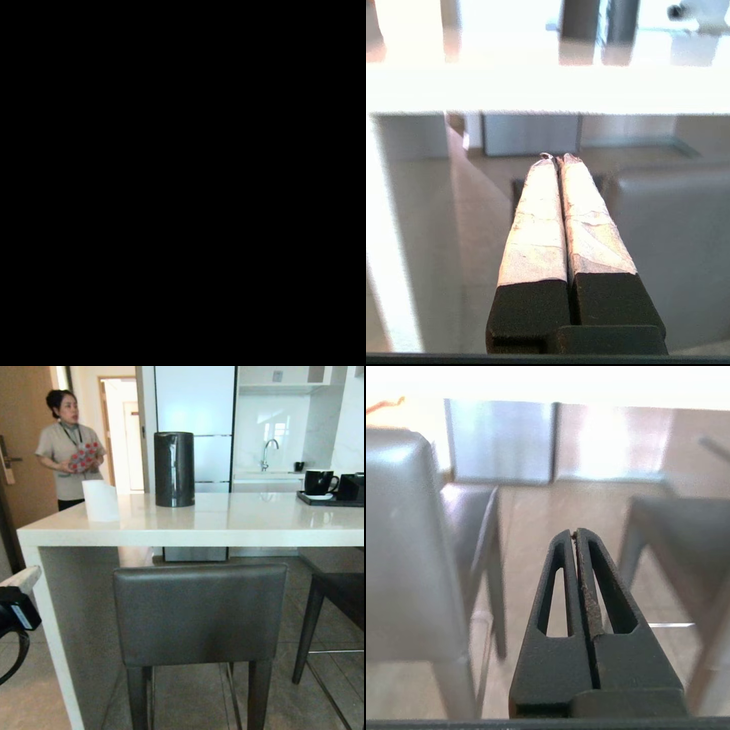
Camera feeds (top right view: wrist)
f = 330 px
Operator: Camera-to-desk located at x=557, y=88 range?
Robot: Looks like 297 millimetres.
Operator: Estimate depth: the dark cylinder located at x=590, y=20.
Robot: Its depth is about 545 millimetres.
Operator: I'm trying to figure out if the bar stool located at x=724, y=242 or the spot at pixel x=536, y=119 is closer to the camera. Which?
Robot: Looks like the bar stool located at x=724, y=242.
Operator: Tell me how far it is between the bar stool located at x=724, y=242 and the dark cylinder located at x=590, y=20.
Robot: That's roughly 401 millimetres.
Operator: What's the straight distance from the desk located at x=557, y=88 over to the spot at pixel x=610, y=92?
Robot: ~51 millimetres
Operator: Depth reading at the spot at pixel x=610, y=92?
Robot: Approximately 311 millimetres.
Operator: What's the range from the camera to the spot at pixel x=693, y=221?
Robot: About 304 millimetres from the camera.
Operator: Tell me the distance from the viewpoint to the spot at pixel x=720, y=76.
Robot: Looks like 329 millimetres.
